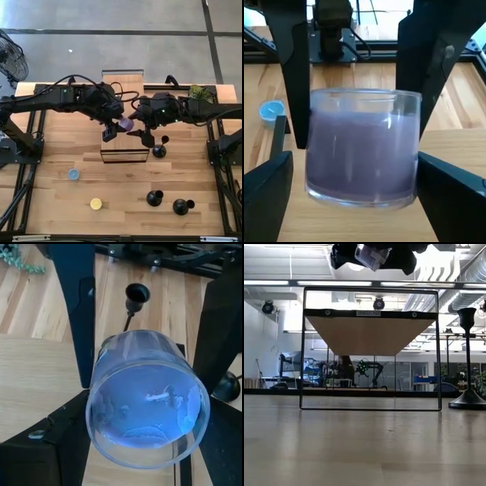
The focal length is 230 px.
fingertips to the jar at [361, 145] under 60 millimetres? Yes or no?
yes
